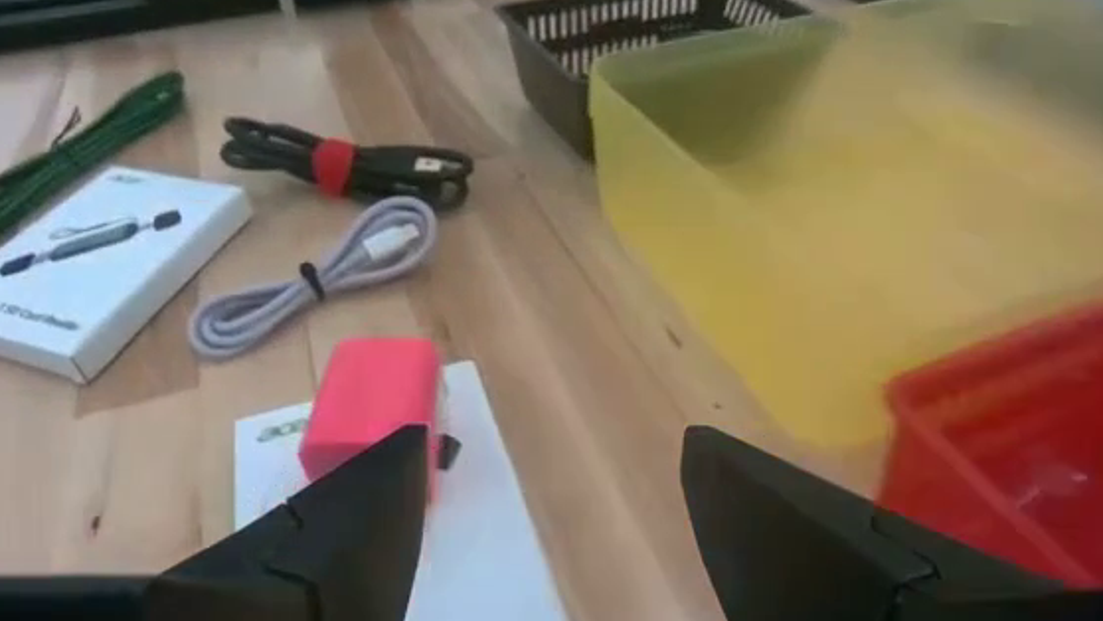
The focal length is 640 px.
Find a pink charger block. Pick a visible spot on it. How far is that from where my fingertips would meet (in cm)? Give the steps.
Where the fingertips would meet: at (558, 446), depth ≈ 10.9 cm
Pink charger block: at (378, 396), depth ≈ 17.4 cm
Forward = object depth − fingertip depth = 17.4 − 10.9 = 6.5 cm
Right of the fingertips ≈ -4.2 cm
Down from the fingertips ≈ -0.2 cm
Total distance = √(forward² + right² + down²) = √(6.5² + (-4.2)² + (-0.2)²) = 7.7 cm
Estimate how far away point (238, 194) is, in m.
0.31
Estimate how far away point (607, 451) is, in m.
0.22
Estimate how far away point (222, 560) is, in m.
0.06
